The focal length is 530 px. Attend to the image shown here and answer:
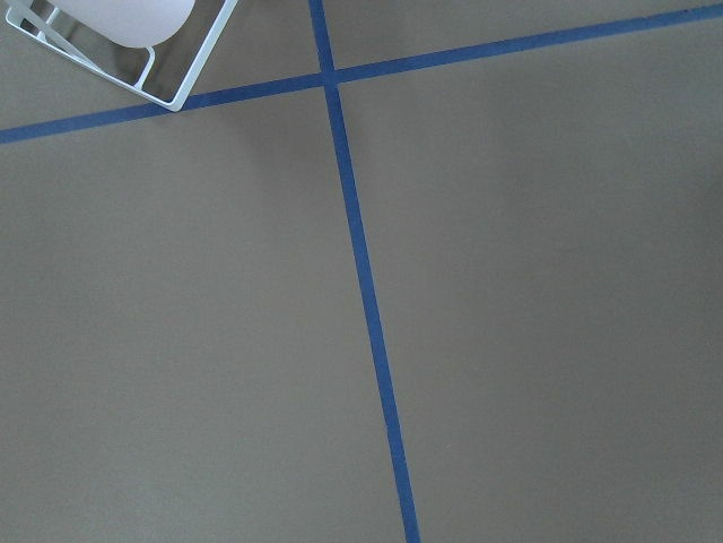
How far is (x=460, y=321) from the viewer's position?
0.379 meters

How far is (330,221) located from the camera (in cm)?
37.8

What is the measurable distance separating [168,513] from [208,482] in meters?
0.036

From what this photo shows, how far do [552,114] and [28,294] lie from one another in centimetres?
39.8

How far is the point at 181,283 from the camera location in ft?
1.233

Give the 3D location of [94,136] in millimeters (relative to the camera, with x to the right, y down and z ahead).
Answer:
(-192, -99, 376)

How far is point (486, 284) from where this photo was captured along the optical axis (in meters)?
0.379

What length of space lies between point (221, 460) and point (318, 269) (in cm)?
15.3

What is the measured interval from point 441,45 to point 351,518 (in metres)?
0.346

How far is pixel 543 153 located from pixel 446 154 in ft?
0.231

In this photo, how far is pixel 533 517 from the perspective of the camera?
378 millimetres

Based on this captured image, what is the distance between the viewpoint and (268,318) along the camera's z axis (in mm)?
377

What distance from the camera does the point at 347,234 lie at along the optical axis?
0.378 m

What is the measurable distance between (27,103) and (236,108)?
0.493 ft

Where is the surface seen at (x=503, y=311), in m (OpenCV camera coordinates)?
(0.102, 0.027, 0.379)

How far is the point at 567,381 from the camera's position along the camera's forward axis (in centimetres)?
37.9

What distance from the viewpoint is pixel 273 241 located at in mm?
377

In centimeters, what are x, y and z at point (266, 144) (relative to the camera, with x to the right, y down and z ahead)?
(-6.9, -9.4, 37.8)
